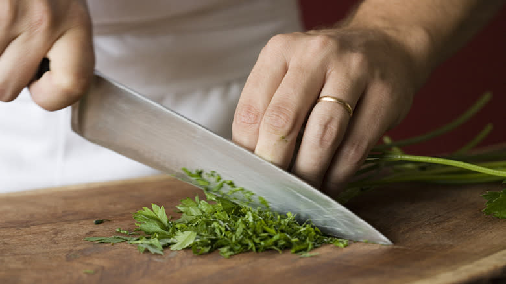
<question>From the camera, how far is the chef's knife, in meters? Round it. Leave out the unit.</question>
<answer>0.45</answer>
<question>Report the depth value at the spot at pixel (344, 161). I need it in meters. Round it. Leave out the unit.</question>
<answer>0.44</answer>
<question>Please tell me whether the spot at pixel (444, 180) or the gold ring is farther from the camera.</question>
<answer>spot at pixel (444, 180)</answer>
